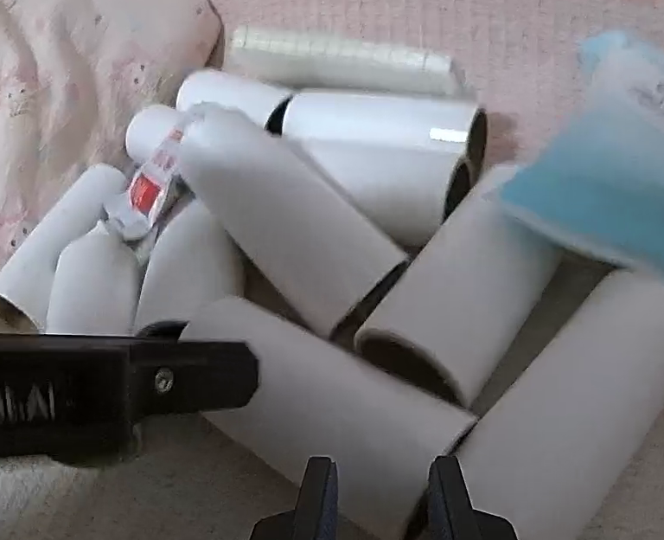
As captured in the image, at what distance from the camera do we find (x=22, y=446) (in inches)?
3.47

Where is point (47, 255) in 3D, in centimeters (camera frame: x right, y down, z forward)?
(-14.6, -1.1, 24.5)

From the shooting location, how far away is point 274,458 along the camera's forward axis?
0.157m

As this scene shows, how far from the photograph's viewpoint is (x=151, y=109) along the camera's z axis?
12.41 inches

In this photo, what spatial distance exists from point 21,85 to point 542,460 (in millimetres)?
348

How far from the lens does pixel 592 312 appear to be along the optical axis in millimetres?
161

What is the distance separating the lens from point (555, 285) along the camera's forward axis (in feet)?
0.662

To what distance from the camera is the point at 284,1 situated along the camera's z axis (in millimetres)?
334

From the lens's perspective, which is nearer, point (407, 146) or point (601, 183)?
point (601, 183)

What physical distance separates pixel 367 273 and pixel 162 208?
0.349 ft

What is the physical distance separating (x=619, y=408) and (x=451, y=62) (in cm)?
17.3

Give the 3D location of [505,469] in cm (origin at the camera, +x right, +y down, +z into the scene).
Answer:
(4.6, 5.3, 13.0)

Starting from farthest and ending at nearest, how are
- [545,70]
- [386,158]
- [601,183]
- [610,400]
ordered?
[545,70], [386,158], [601,183], [610,400]

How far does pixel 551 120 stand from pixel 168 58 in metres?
0.257

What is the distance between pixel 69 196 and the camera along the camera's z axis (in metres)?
0.272

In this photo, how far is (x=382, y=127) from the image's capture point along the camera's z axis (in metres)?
0.246

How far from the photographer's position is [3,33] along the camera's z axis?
0.284 metres

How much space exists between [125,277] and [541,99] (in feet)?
0.812

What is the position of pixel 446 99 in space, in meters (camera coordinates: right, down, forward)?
(0.054, -0.084, 0.247)

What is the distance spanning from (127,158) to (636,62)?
29.9cm

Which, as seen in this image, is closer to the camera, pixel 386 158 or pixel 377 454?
pixel 377 454

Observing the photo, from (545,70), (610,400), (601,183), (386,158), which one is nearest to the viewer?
(610,400)

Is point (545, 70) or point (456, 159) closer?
point (456, 159)
